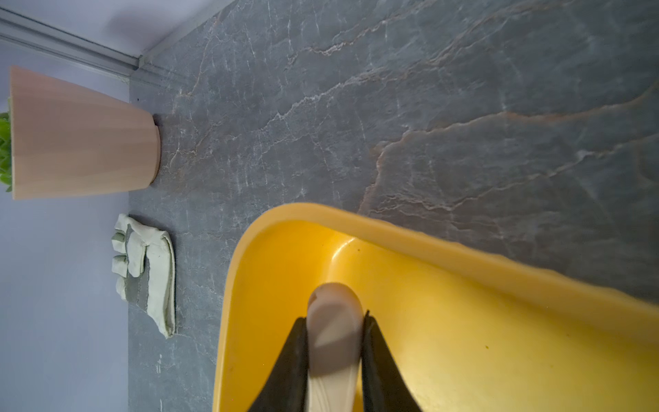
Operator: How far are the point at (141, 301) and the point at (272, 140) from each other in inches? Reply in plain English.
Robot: Estimated: 13.8 inches.
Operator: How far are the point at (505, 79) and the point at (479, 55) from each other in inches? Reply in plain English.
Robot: Estimated: 0.6 inches.
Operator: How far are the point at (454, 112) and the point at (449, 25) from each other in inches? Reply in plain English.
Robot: Estimated: 1.5 inches.
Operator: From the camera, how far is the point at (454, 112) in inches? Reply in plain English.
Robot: Roughly 4.3 inches from the viewpoint.
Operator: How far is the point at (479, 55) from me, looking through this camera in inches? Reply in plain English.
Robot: About 4.0 inches from the camera.
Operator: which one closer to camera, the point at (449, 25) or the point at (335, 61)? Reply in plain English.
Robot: The point at (449, 25).
